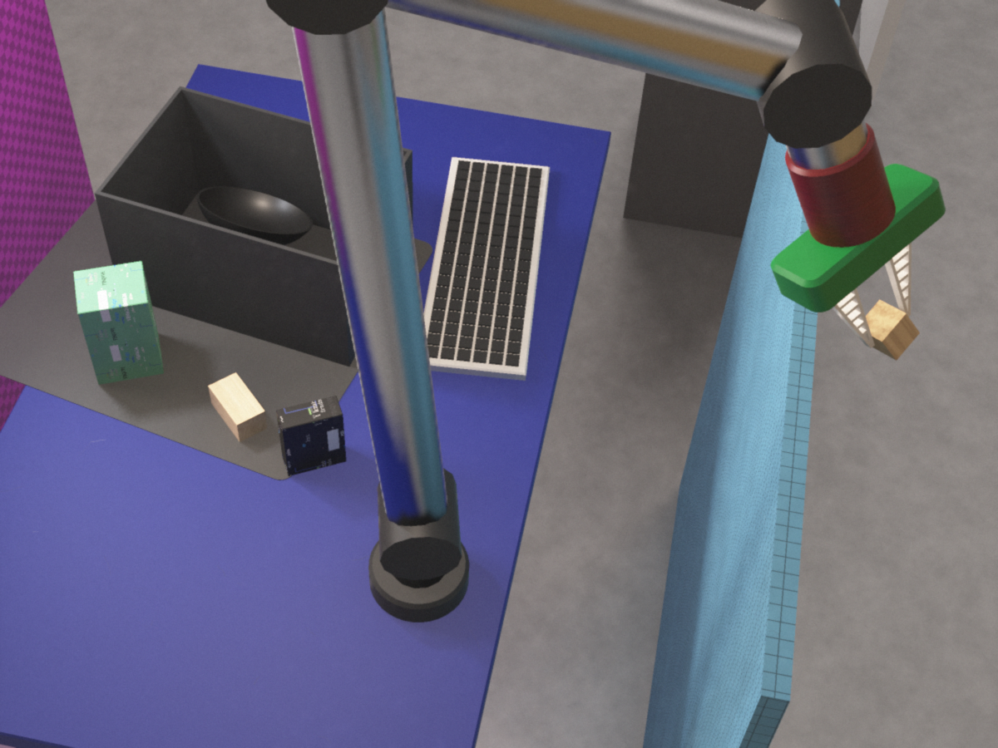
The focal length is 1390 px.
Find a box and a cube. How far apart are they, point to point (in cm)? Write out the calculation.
Box: at (118, 322), depth ~ 151.6 cm
Cube: at (891, 329), depth ~ 116.4 cm
Offset in the image plane ~ 74.6 cm
Depth offset = 151.6 - 116.4 = 35.2 cm
Total distance = sqrt(offset in the image plane**2 + depth offset**2) = sqrt(74.6**2 + 35.2**2) = 82.5 cm
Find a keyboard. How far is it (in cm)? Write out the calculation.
Pixel: (486, 268)
Edge pixels: (433, 262), (536, 274)
Size in pixels = sqrt((536 - 433)**2 + (274 - 262)**2) = 104 px
Real size ~ 12.8 cm
Distance = focal length * real size / size in pixels = 1390 * 12.8 / 104 = 171.1 cm
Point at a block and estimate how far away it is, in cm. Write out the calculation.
Pixel: (238, 407)
Edge pixels: (219, 381), (257, 433)
Size in pixels = sqrt((257 - 219)**2 + (433 - 381)**2) = 64 px
Real size ~ 7.4 cm
Distance = focal length * real size / size in pixels = 1390 * 7.4 / 64 = 160.7 cm
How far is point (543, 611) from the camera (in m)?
2.34
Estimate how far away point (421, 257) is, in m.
1.74
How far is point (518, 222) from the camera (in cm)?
175.8
